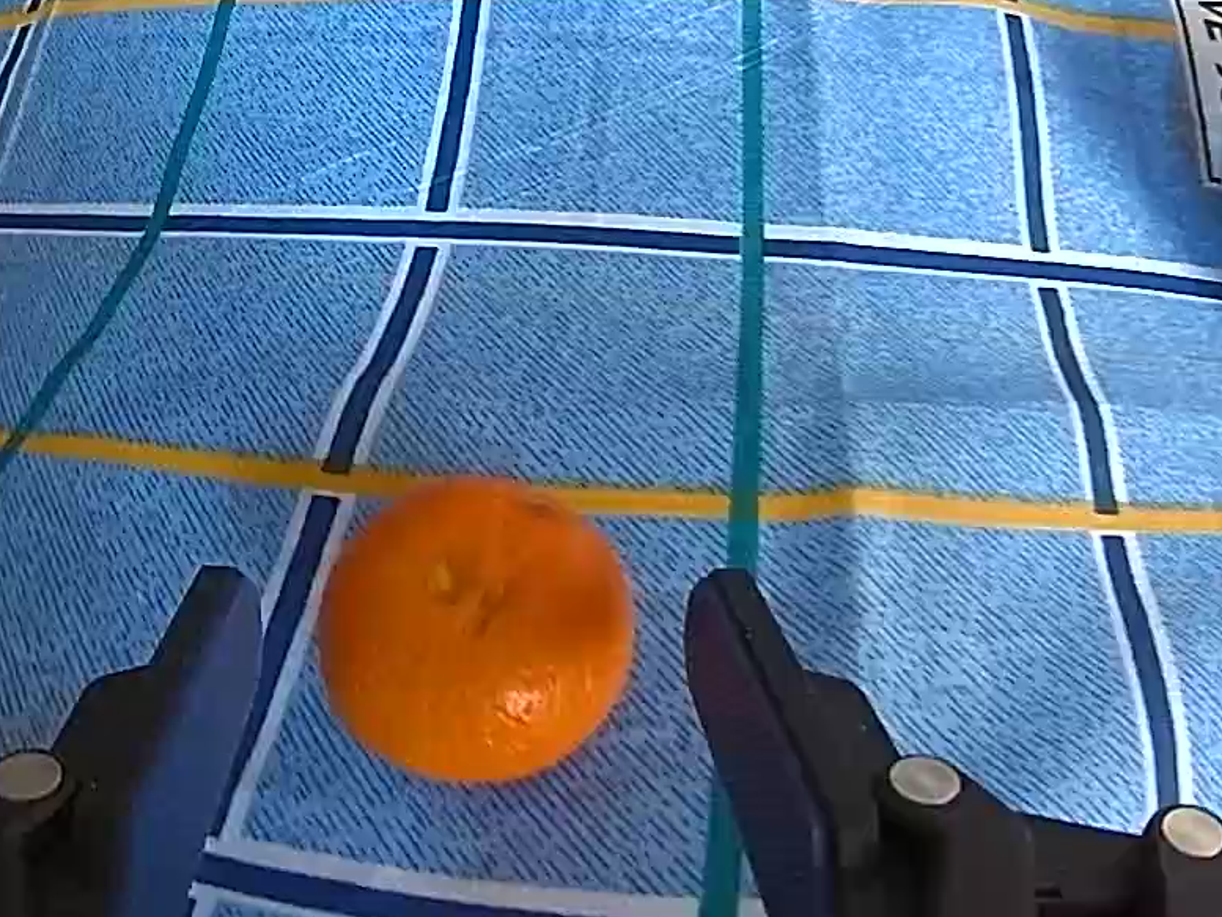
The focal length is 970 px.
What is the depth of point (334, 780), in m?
0.141
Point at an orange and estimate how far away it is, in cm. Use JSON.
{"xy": [472, 629], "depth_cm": 12.6}
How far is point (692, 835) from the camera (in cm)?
12.7
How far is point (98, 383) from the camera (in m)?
0.214
